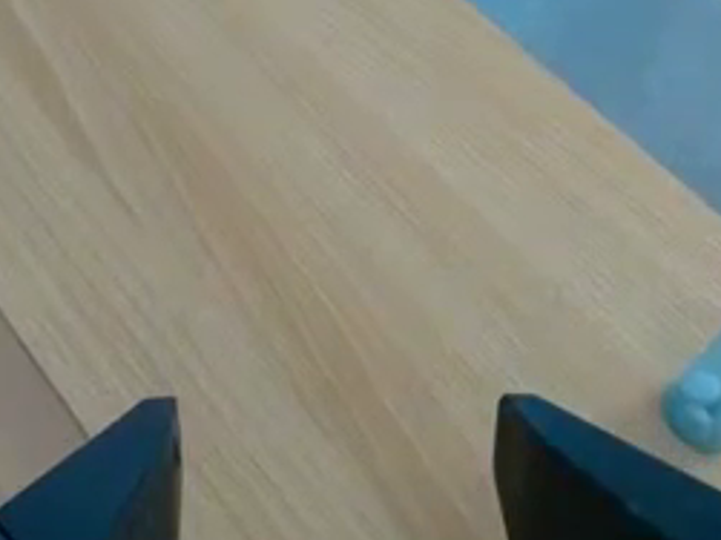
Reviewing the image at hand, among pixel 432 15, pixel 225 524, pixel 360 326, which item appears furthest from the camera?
pixel 432 15

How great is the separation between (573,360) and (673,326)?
0.111 ft

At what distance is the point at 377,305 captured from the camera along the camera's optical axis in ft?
0.900

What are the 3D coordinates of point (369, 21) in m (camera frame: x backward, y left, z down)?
(-0.330, -0.002, -0.088)

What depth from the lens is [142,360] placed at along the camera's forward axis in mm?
257

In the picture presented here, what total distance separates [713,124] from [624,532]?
5.514 ft

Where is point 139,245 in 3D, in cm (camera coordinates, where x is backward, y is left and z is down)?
(-27.5, 6.7, -0.7)

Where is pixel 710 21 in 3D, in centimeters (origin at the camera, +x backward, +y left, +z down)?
(-176.5, -63.3, -45.4)

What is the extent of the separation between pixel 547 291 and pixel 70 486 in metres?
0.221

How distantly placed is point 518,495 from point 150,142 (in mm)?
222

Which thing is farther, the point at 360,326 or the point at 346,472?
the point at 360,326

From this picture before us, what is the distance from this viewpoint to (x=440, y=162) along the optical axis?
0.303 meters

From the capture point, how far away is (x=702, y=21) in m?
1.763

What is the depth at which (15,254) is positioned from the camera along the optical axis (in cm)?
26.9

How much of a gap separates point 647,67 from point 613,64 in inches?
2.43

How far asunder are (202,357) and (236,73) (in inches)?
4.15

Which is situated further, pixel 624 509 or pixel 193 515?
pixel 193 515

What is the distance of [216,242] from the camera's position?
27.8cm

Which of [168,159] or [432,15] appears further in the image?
[432,15]

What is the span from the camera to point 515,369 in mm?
270

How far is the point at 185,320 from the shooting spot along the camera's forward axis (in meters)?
0.265

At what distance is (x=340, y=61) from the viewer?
32.0 cm

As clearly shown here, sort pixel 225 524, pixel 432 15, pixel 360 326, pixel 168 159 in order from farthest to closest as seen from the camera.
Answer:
pixel 432 15 > pixel 168 159 > pixel 360 326 > pixel 225 524
